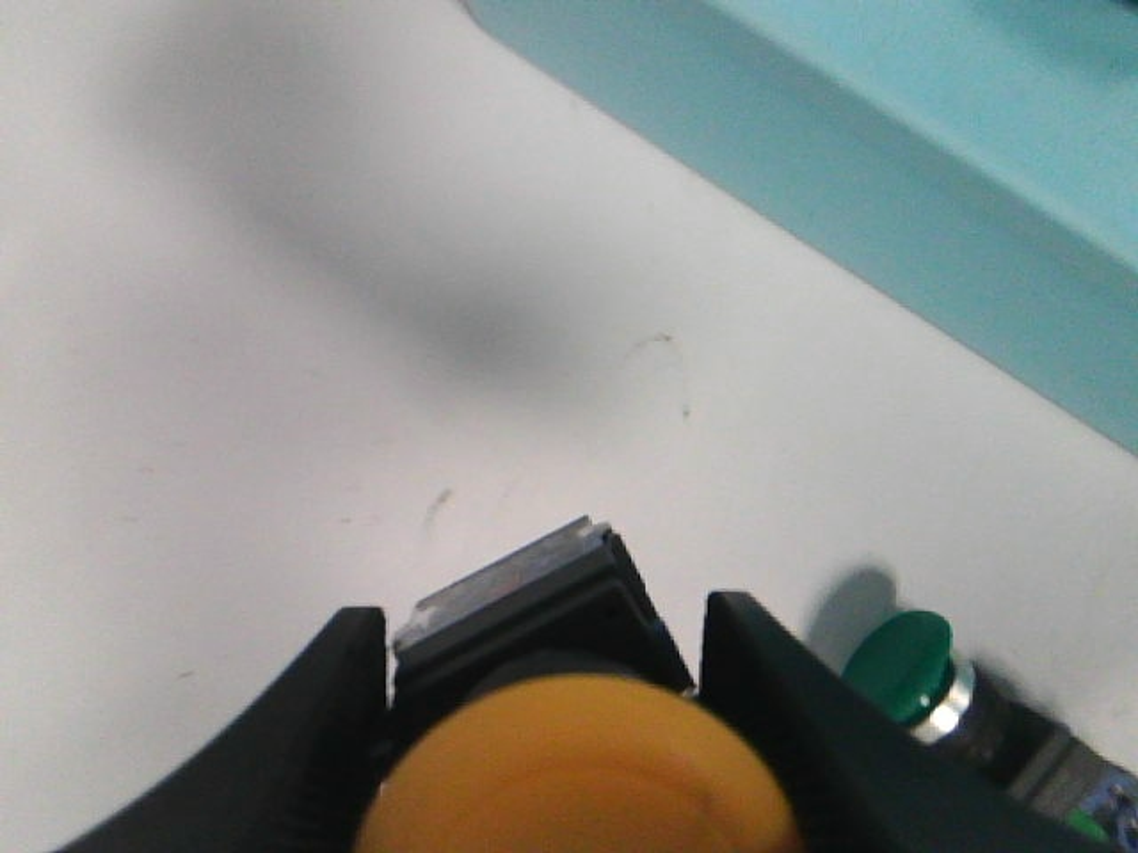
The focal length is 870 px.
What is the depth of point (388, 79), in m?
0.266
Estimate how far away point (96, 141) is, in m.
0.267
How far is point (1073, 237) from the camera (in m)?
0.159
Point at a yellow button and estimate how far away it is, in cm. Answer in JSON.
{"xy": [559, 763], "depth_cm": 7.2}
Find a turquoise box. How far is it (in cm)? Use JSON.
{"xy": [946, 143], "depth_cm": 15.9}
